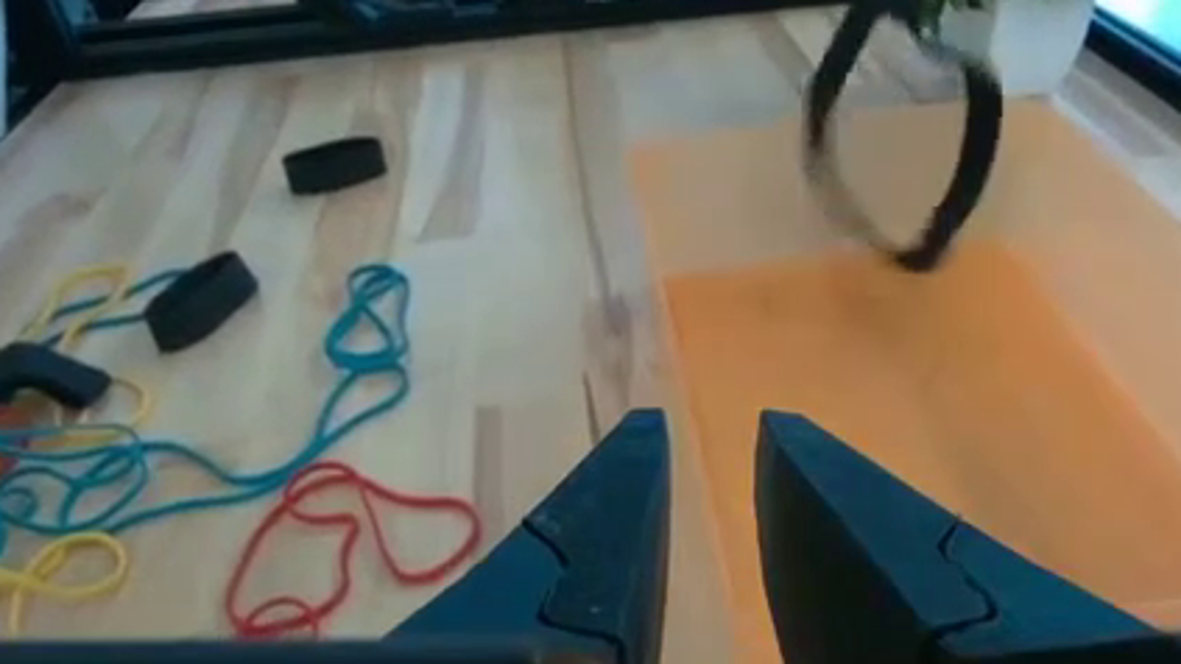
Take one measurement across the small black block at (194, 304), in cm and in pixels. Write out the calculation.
True span ≈ 5.0 cm
Endpoints: (153, 336), (247, 266)
Span in the image = √((247 − 153)² + (336 − 266)²) = 117 px
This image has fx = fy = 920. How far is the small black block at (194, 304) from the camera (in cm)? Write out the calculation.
Distance from the camera = focal length × true span ÷ span in the image = 920 × 5.0 ÷ 117 = 39.3 cm
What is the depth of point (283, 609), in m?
0.288
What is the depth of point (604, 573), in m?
0.067
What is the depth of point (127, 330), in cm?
41.2
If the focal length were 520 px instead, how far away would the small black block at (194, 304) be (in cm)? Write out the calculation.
Distance from the camera = focal length × true span ÷ span in the image = 520 × 5.0 ÷ 117 = 22.2 cm
